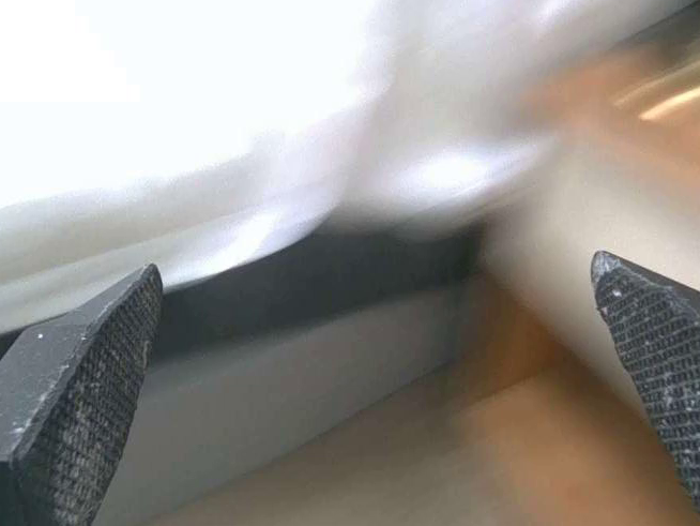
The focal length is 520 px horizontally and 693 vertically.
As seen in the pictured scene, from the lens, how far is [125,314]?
0.337 feet

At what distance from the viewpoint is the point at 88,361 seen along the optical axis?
88mm

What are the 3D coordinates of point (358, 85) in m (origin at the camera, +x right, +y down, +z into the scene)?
(0.007, -0.123, 0.481)

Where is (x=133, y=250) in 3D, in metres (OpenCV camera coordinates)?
(-0.165, -0.007, 0.389)

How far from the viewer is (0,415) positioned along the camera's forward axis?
0.076 meters

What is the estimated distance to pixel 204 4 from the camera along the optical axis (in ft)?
1.369

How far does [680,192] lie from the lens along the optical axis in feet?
1.613

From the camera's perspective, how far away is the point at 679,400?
9.6 cm

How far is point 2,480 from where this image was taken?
70 mm

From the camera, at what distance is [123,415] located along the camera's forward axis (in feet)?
0.328

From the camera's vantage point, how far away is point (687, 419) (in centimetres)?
9.4

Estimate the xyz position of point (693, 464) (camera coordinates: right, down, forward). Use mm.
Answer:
(61, 27, 93)
